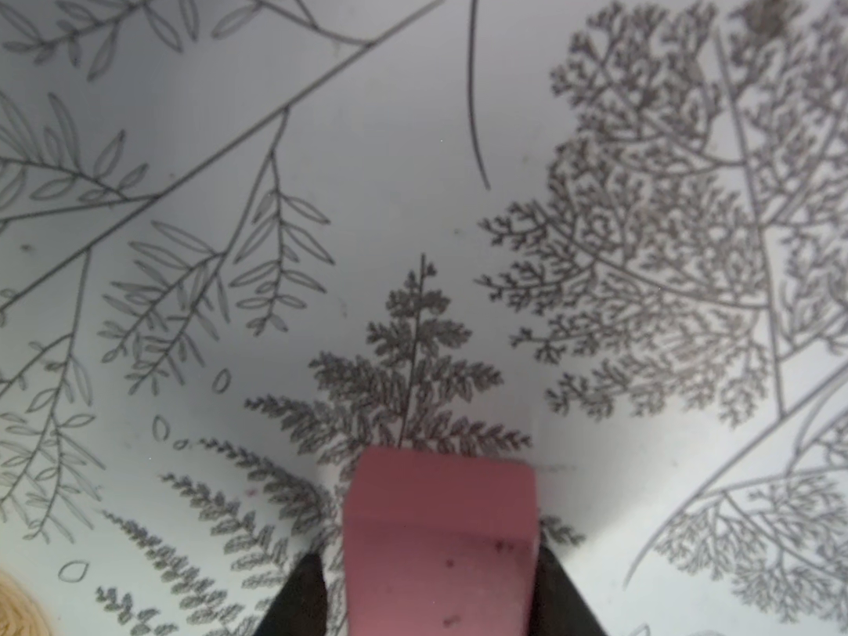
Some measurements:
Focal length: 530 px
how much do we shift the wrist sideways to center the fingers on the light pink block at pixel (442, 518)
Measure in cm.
0.3 centimetres right.
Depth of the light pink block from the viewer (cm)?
I'd say 8.2 centimetres.
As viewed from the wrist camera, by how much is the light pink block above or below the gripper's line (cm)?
Looks like 2.0 centimetres up.
